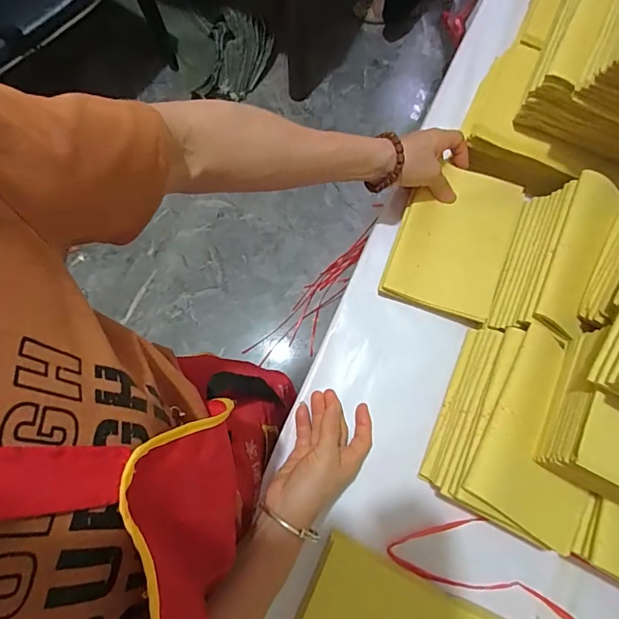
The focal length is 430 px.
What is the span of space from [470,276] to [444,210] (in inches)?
3.11

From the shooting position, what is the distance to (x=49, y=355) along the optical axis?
0.626ft

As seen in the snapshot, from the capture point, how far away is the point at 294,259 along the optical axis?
1450mm

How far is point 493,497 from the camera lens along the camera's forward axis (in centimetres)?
35.2

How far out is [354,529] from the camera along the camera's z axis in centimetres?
43.8

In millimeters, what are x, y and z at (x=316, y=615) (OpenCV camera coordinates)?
(7, 283, 402)

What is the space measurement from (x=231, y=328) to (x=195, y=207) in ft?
1.485

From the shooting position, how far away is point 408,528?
1.434 feet

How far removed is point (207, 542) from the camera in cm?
27.6

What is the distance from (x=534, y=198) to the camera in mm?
491

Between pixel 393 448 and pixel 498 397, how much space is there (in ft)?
0.470

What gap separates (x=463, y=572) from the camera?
0.446m

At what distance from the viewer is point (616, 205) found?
1.393ft

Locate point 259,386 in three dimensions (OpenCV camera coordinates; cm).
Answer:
(-6.1, 9.4, 53.2)

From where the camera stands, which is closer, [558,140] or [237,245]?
[558,140]

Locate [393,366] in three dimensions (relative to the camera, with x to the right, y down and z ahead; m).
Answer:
(0.098, 0.067, 0.509)

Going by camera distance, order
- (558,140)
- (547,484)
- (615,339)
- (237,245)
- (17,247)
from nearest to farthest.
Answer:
(17,247), (615,339), (547,484), (558,140), (237,245)

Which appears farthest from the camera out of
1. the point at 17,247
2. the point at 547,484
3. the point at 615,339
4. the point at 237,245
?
the point at 237,245

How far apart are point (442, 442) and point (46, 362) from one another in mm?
355

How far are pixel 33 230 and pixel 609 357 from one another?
371 mm

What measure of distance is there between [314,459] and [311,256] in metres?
1.096

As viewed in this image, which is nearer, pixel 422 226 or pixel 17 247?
pixel 17 247

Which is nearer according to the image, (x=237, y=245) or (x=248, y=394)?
(x=248, y=394)
